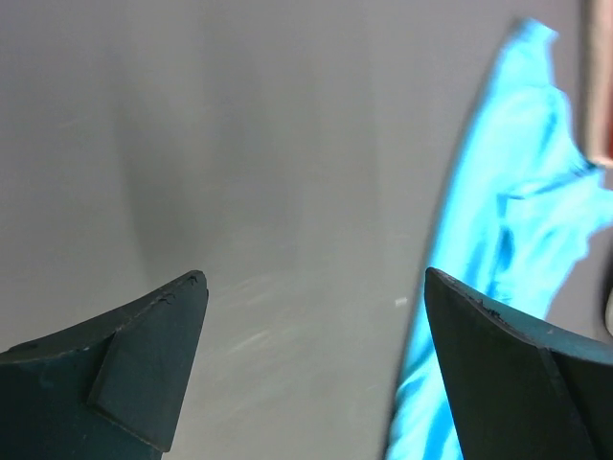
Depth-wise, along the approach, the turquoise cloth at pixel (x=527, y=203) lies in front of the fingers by 6.8 in.
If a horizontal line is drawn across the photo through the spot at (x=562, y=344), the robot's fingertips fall above it.
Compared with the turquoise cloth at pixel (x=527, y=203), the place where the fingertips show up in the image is lower.
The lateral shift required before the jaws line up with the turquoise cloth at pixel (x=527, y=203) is 8.1 in to the right.
